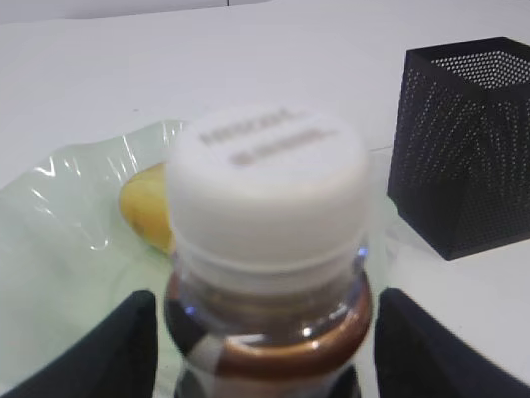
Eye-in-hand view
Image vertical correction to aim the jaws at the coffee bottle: up
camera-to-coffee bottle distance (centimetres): 7.0
